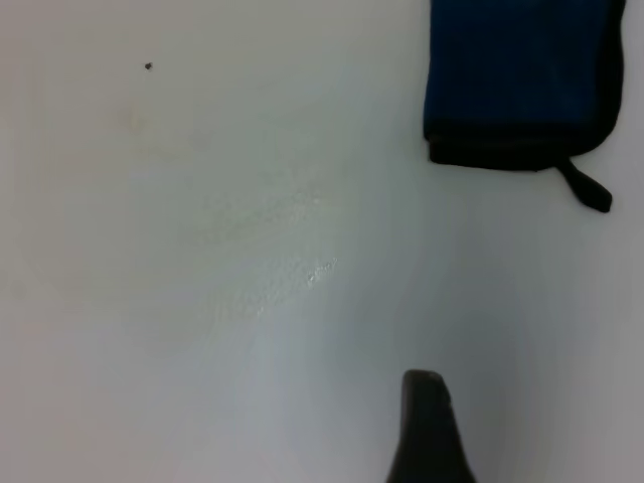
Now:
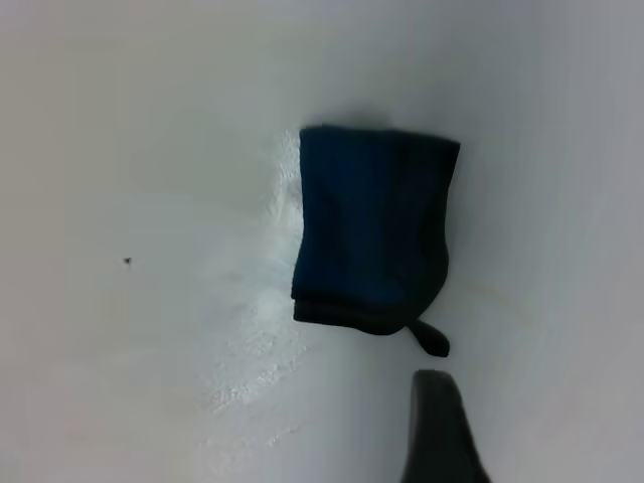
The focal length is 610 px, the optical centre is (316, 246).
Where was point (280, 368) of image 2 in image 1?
[316, 189]
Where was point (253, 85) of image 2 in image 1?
out of view
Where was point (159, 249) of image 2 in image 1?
[187, 51]
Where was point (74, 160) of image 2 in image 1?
out of view
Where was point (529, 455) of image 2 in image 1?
[616, 296]
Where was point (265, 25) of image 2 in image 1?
out of view
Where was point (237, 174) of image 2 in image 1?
out of view
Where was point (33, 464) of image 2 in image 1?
[28, 308]
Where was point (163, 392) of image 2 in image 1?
[184, 218]
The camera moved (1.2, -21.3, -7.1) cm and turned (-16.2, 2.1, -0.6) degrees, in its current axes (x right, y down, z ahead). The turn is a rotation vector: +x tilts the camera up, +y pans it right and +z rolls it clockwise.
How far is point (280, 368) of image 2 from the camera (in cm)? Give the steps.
Same point in image 1: (316, 189)
Lens distortion: small
Corrected for the turn = (316, 189) rotated by (16.2, -2.1, 0.6) degrees = (294, 5)
Shift in y = 5 - 368 = -363 px
Pixels from centre = 5 - 246 = -241 px
Depth = (focal length * move down - pixels from centre * move ahead) / shift = (610 * (-21.3) - (-241) * (-7.1)) / (-363) = (-12993 - 1711.1) / (-363) = -14704.1 / (-363) = 40.5 cm
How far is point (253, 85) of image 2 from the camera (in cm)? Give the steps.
Same point in image 1: out of view, so can't triangulate
Depth ~ 35.7 cm
